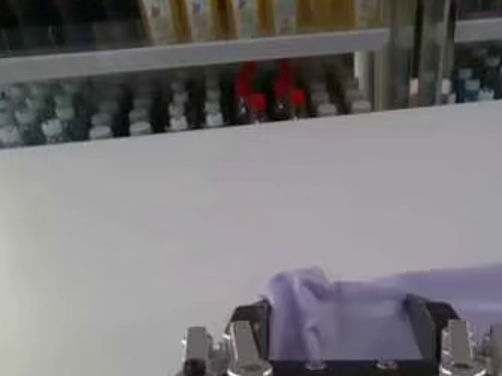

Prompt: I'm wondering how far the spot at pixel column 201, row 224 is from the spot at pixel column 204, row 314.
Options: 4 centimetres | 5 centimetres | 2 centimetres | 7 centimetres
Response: 7 centimetres

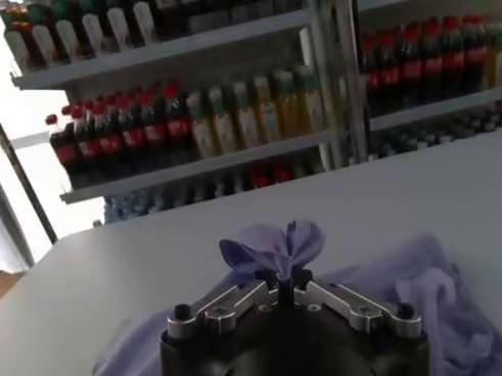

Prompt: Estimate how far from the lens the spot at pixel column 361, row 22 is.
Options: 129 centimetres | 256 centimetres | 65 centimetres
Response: 129 centimetres

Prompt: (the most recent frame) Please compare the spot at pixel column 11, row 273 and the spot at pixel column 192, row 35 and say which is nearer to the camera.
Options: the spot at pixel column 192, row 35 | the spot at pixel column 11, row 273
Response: the spot at pixel column 192, row 35

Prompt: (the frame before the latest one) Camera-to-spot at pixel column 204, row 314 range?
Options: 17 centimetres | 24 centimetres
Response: 24 centimetres

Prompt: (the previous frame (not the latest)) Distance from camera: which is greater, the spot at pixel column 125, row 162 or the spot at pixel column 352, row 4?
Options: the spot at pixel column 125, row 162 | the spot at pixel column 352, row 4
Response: the spot at pixel column 352, row 4

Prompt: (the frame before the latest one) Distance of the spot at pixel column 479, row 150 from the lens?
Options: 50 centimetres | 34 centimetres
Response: 34 centimetres

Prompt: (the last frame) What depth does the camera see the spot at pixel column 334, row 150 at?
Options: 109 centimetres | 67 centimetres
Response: 109 centimetres

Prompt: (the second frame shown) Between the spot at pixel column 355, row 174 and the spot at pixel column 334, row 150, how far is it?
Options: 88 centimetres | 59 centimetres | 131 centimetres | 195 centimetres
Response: 59 centimetres

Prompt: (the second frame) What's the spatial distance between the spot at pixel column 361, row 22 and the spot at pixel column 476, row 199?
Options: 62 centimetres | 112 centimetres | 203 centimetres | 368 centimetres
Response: 112 centimetres

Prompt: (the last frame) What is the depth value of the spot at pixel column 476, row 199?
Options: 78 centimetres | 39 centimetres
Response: 39 centimetres

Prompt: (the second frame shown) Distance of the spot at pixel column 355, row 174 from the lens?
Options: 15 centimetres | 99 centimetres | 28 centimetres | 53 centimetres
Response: 53 centimetres

